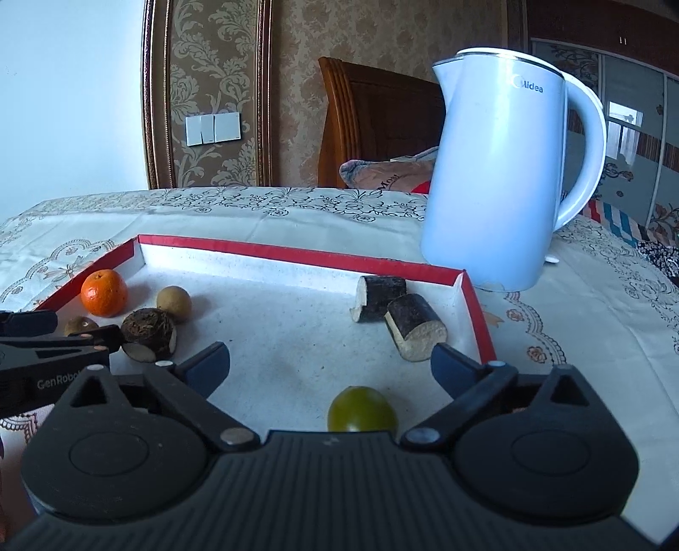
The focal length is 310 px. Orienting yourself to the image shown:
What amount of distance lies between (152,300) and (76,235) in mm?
285

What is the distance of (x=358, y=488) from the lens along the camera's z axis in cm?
4.3

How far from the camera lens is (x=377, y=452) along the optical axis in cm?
5.2

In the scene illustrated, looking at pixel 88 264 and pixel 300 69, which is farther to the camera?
pixel 300 69

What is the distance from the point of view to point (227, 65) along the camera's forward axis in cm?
78.3

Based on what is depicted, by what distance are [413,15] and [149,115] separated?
1358 mm

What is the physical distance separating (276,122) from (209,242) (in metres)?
0.881

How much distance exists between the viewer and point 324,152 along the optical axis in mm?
1149

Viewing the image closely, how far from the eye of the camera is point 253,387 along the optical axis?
17.6cm

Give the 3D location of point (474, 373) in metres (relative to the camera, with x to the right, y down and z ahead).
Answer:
(0.048, 0.035, 0.093)

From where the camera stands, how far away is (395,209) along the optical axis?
18.59 inches

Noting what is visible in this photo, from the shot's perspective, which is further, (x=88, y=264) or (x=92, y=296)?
(x=88, y=264)

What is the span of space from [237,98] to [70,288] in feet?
2.792

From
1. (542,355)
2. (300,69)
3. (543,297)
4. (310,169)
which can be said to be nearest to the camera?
(542,355)

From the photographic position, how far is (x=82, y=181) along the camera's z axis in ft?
2.332

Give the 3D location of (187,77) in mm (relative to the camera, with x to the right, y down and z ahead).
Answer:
(-410, -550, 725)

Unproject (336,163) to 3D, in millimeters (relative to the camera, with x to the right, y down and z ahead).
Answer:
(27, -382, 1119)

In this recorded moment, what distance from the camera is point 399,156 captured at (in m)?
1.278

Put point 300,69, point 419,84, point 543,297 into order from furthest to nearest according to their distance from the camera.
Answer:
1. point 419,84
2. point 300,69
3. point 543,297

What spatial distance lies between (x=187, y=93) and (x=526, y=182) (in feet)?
2.911

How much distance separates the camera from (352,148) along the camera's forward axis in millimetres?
1101

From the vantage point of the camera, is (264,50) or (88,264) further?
(264,50)

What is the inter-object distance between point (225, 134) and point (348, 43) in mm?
668
